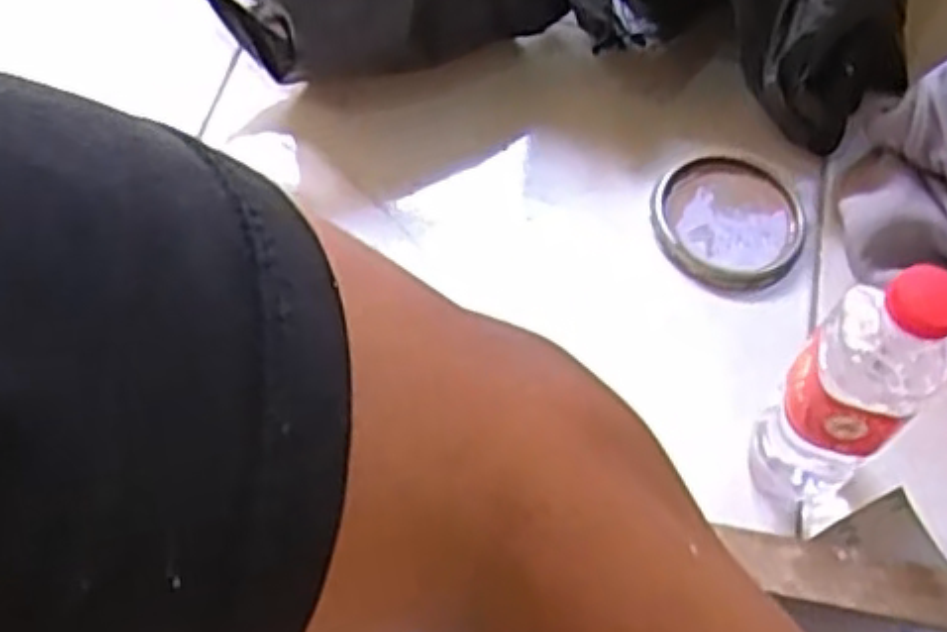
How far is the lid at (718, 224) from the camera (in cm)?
71.7
